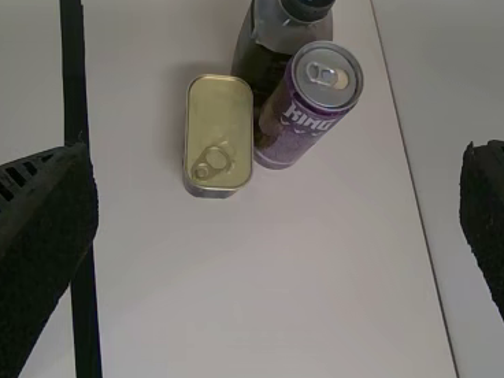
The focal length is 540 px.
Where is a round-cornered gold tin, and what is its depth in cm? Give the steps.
Location: (218, 132)
Endpoints: (215, 195), (222, 75)
Apparent size = √((222 - 215)² + (195 - 75)²) = 120 px
Physical size ≈ 10.4 cm
Distance = focal length · physical size / apparent size = 540 · 10.4 / 120 = 46.8 cm
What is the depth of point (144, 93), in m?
0.490
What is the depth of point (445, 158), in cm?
50.3
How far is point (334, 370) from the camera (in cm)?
45.9
